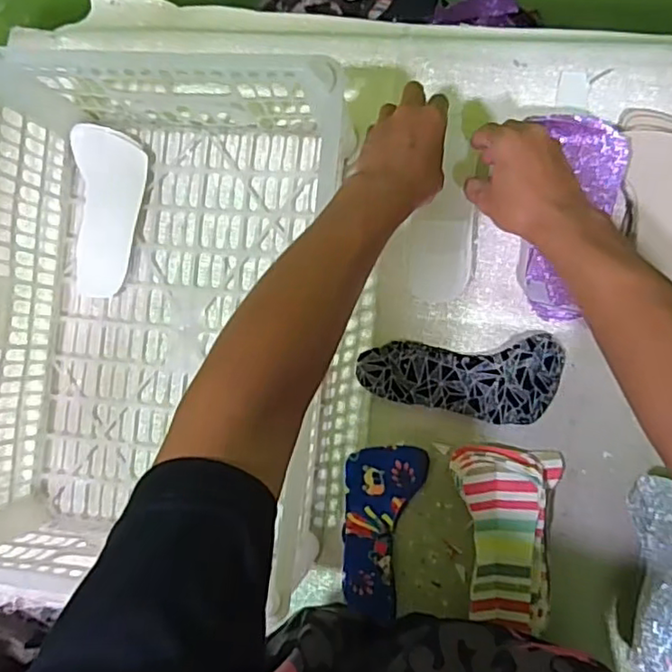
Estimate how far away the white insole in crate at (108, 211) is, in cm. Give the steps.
Edges: (100, 125), (109, 298)
Physical span ≈ 18.0 cm
Span in pixels = √((109 - 100)² + (298 - 125)²) = 173 px
Focal length ≈ 620 px
Depth = focal length × physical span / span in pixels = 620 × 18.0 / 173 = 64.5 cm
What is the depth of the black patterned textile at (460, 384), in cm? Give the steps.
Edges: (355, 375), (565, 363)
Physical span ≈ 20.0 cm
Span in pixels = √((565 - 355)² + (375 - 363)²) = 210 px
Depth = focal length × physical span / span in pixels = 620 × 20.0 / 210 = 59.0 cm
